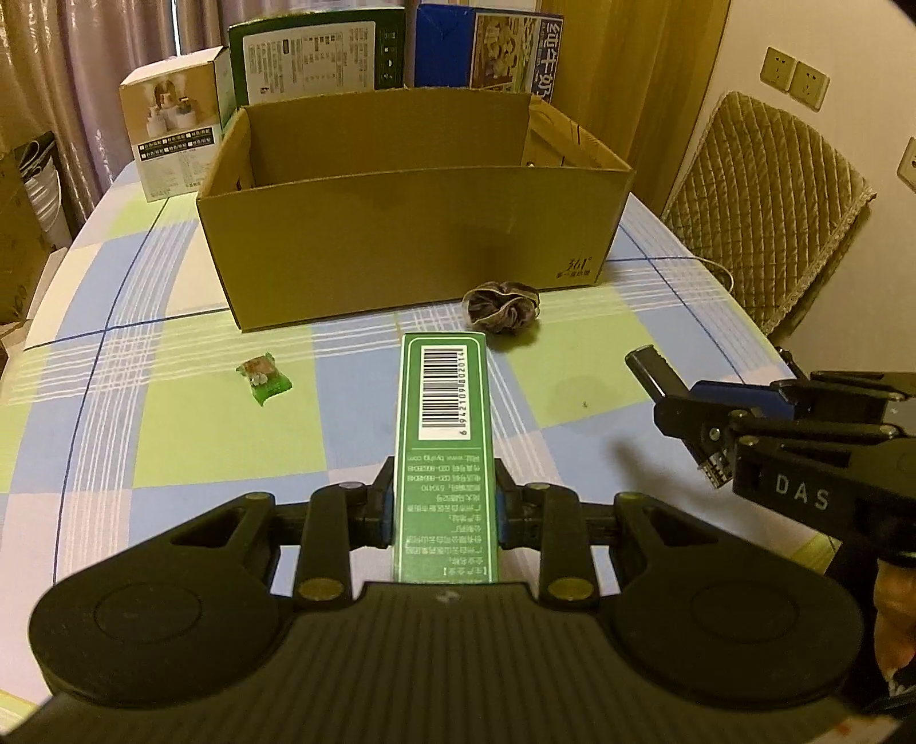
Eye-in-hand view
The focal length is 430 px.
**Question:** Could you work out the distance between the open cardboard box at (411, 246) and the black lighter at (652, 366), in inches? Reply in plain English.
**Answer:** The real-world distance between the open cardboard box at (411, 246) and the black lighter is approximately 7.7 inches.

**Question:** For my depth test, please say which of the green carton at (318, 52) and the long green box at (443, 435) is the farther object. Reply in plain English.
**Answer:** When the green carton at (318, 52) and the long green box at (443, 435) are compared by camera distance, the farther is the green carton.

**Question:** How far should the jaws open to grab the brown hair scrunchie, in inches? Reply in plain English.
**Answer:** Side to side, the width of the brown hair scrunchie is about 1.6 inches.

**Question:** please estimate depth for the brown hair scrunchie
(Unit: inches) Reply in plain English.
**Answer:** The camera is separated from the brown hair scrunchie by 12.8 inches.

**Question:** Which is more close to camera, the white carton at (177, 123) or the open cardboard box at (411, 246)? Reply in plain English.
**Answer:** Of the white carton at (177, 123) and the open cardboard box at (411, 246), the one in front from the camera's view is the open cardboard box.

